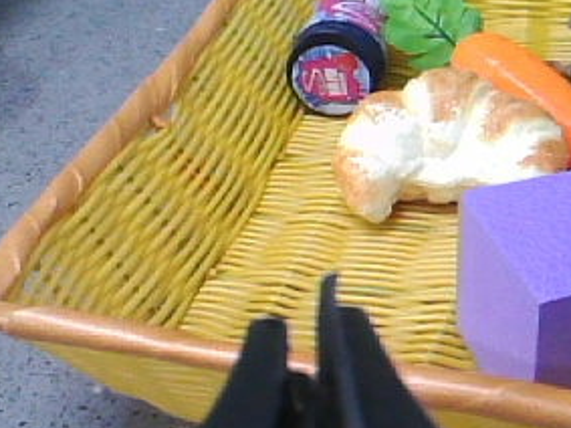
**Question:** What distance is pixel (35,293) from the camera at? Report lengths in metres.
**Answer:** From where the picture was taken, pixel (35,293) is about 0.321m away.

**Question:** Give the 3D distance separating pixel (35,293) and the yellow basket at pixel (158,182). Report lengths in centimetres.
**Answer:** The 3D distance between pixel (35,293) and the yellow basket at pixel (158,182) comes to 8.9cm.

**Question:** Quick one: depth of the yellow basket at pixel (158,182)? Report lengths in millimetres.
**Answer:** The camera sees the yellow basket at pixel (158,182) at a depth of 396mm.

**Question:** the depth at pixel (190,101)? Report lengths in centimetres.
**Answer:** Pixel (190,101) has a depth from the camera of 43.6cm.

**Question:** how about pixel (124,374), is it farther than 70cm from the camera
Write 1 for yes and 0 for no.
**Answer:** 0

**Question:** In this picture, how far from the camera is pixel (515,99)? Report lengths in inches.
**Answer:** From the viewpoint of this photo, pixel (515,99) is 16.5in away.

